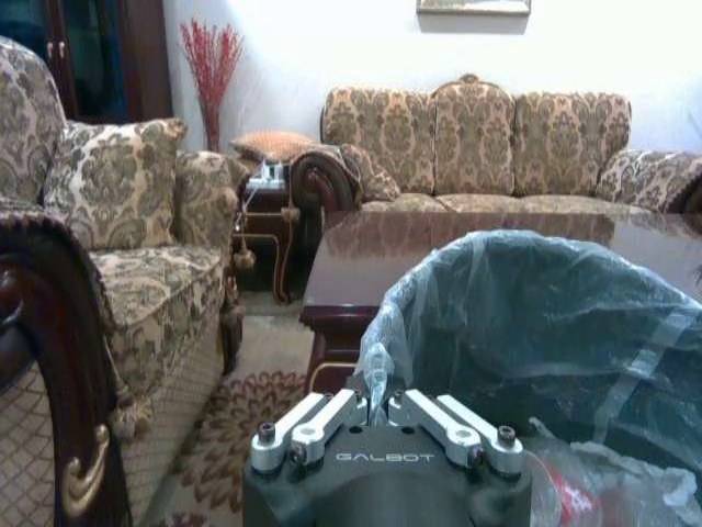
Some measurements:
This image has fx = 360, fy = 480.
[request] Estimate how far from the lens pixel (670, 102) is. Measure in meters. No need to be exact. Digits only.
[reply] 2.65
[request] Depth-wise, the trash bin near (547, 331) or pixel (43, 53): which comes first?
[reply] trash bin near (547, 331)
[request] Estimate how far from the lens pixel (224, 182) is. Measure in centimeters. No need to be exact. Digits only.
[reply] 136
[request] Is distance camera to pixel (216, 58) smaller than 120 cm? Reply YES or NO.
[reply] NO
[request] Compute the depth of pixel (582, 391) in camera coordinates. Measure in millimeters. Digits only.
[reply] 246
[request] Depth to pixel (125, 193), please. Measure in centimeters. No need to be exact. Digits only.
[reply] 119
